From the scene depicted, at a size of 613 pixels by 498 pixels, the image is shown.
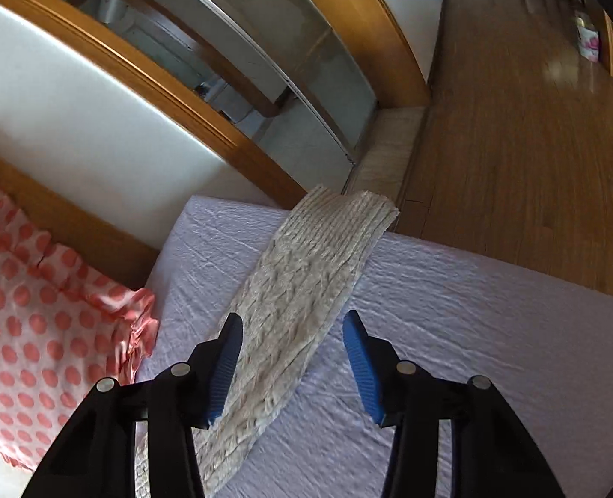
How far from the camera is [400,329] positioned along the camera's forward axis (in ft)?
0.413

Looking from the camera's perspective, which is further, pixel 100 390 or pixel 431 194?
pixel 431 194

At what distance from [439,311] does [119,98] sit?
19.40 inches

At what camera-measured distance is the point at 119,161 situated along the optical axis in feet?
1.069

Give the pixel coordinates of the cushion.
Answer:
(15, 342)

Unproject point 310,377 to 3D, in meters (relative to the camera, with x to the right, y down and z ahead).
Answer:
(0.003, 0.077, 0.144)

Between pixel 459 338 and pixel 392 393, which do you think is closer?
pixel 392 393

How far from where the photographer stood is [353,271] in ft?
0.519

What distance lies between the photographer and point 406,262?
14.0 centimetres

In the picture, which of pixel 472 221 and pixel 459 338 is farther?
pixel 472 221

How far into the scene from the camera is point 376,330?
0.438 ft

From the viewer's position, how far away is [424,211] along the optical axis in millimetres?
801

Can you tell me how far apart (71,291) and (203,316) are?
21.5 centimetres

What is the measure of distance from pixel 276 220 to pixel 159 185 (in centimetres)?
27.7

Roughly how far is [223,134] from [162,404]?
0.455 m

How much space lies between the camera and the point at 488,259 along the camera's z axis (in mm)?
112

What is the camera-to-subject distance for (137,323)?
0.294 metres

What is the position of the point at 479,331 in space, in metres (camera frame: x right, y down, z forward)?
(0.083, 0.038, 0.101)

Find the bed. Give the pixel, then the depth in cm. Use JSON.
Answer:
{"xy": [464, 337], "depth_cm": 10.5}
